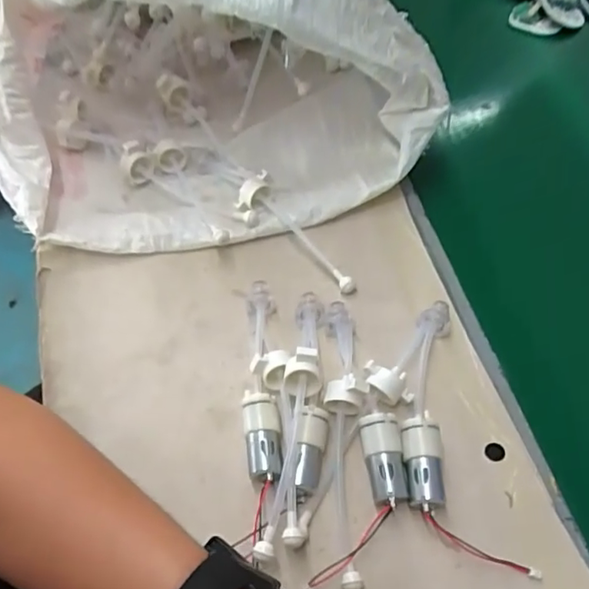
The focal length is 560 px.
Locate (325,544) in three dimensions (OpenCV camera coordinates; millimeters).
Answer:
(21, 165, 350)

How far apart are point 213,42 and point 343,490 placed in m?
0.465

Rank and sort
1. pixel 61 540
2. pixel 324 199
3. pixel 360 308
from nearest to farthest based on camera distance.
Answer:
pixel 61 540 < pixel 360 308 < pixel 324 199

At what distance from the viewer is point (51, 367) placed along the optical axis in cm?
43.7

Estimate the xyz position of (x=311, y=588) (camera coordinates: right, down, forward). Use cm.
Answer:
(1.1, 18.6, 33.1)

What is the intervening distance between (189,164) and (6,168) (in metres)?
0.161

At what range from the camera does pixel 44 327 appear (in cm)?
45.7

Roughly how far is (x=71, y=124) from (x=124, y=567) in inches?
19.00

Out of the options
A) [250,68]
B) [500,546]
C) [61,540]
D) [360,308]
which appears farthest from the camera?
[250,68]

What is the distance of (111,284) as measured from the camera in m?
0.497

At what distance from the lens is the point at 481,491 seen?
367 millimetres

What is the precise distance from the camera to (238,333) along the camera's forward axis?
0.459m

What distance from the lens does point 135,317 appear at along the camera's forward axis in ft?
1.553

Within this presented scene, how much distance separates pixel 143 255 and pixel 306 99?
9.99 inches

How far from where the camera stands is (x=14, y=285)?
183.7 cm

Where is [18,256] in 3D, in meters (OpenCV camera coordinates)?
(-0.867, -0.112, 1.785)

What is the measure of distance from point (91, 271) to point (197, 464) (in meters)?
0.215

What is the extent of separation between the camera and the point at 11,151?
51.1 centimetres

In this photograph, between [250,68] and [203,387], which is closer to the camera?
[203,387]

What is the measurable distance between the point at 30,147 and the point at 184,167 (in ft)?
0.447

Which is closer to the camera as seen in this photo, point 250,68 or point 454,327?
point 454,327

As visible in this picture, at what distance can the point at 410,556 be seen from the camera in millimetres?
348
